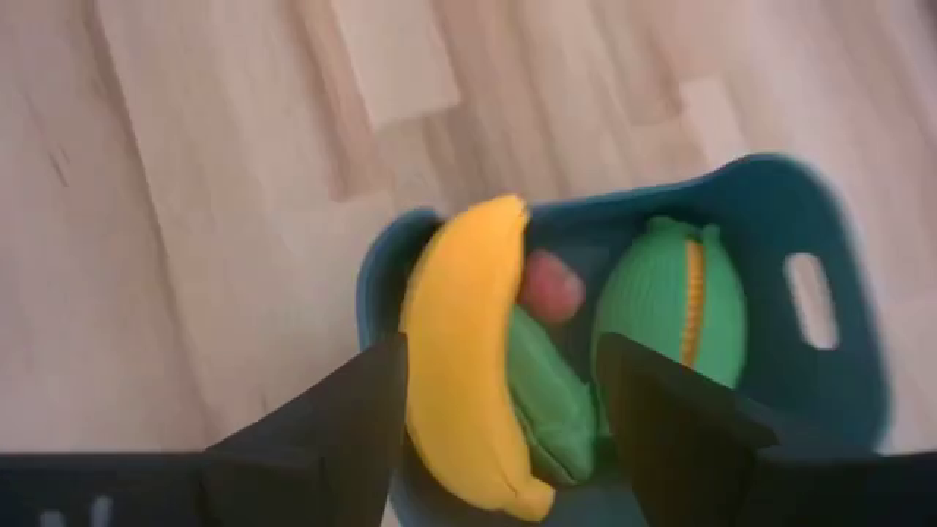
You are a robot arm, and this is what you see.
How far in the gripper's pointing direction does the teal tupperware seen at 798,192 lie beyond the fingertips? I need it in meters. 0.068m
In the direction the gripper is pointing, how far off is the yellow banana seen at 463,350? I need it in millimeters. 17mm
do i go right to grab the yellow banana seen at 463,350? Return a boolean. False
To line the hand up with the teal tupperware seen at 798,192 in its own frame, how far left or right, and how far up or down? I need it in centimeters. 10.7cm to the right; 2.2cm up
